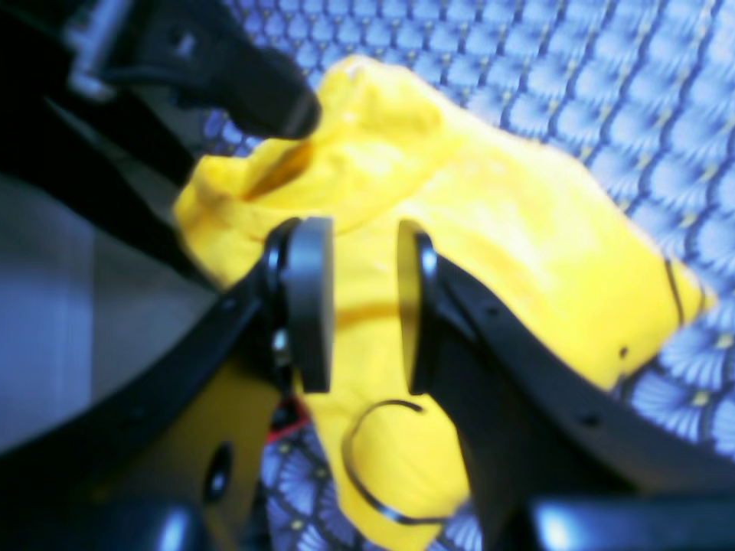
> Checking: how far is the spot at pixel 622,523 from my camera right now? Report lengths in metres. Format: JSON
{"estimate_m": 0.039}
> the depth at the spot at pixel 288,40? Report lengths in metres. Format: JSON
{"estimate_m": 0.356}
> I want to know how far the spot at pixel 530,425 is from the camera. Report lengths in metres. Format: JSON
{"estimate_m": 0.060}
> Check the photo: how much farther is the spot at pixel 641,215 than the spot at pixel 200,47? Report lengths in metres. Format: JSON
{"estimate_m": 0.055}
> Tell me if the spot at pixel 635,129 is nearer to the camera than 0.34 m. Format: JSON
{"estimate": true}
